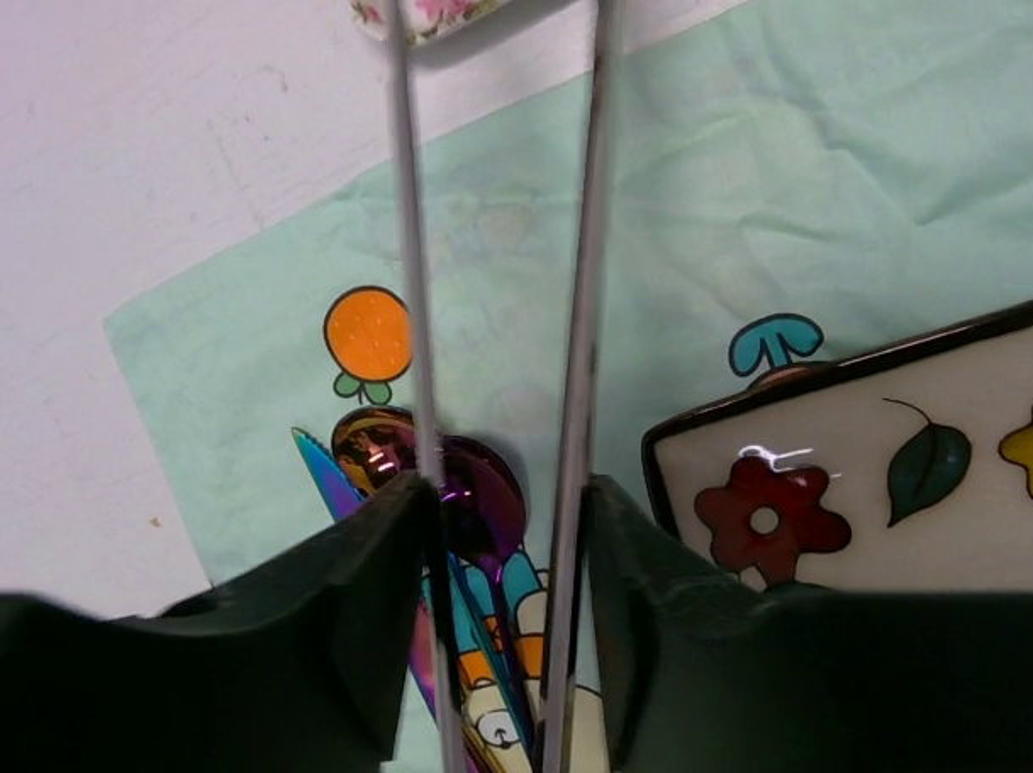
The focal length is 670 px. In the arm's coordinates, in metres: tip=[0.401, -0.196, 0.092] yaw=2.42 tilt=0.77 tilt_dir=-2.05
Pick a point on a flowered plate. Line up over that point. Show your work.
Flowered plate: at (918, 465)
Where the gripper would land: (565, 435)
Offset right in the picture ≈ 0.101 m
Offset up in the picture ≈ -0.003 m
Picture right, in the arm's axes = (cos(yaw), sin(yaw)) = (cos(2.42), sin(2.42)) = (-0.751, 0.661)
Picture up, in the arm's axes = (-sin(yaw), cos(yaw)) = (-0.661, -0.751)
Move = offset right × picture right + offset up × picture up = 0.101 × (-0.751, 0.661) + (-0.003) × (-0.661, -0.751) = (-0.074, 0.069) m
Target = tip + move = (0.401, -0.196) + (-0.074, 0.069) = (0.327, -0.127) m
Distance to move = √((-0.074)² + 0.069²) = 0.101 m
Lined up already (within 0.02 m)? 0.101 ≥ 0.02, so no
